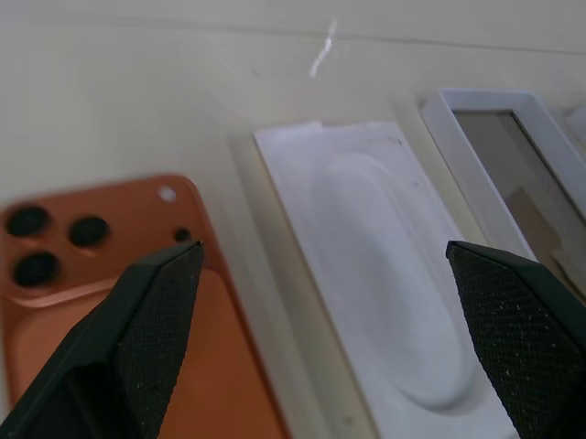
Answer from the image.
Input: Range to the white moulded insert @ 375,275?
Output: 7.1in
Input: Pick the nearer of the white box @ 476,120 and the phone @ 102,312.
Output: the phone
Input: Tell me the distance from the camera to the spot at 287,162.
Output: 8.0in
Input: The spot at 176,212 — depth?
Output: 6.1in
